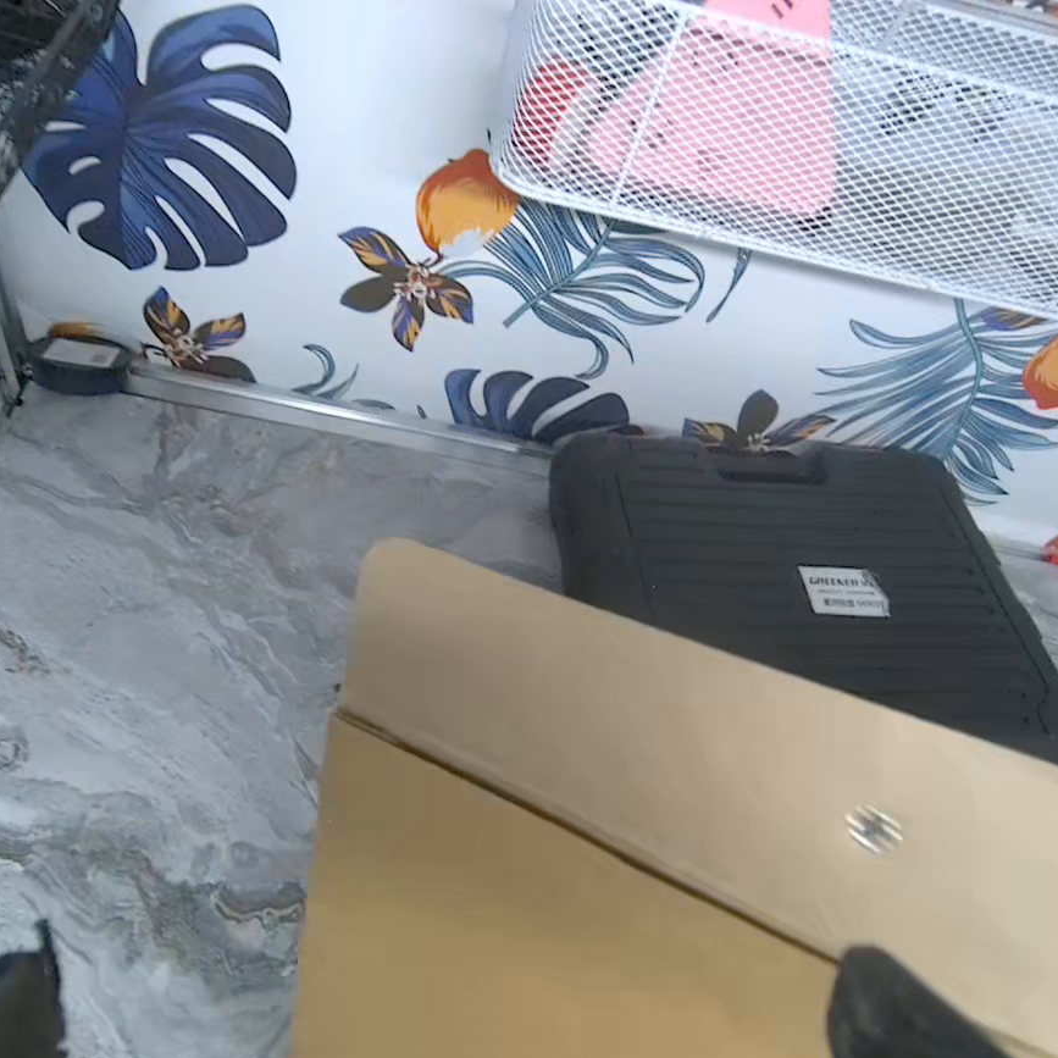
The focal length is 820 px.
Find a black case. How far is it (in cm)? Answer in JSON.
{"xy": [687, 527], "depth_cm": 62.9}
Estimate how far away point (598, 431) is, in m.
0.748
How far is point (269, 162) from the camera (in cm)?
58.5
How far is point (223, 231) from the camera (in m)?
0.634
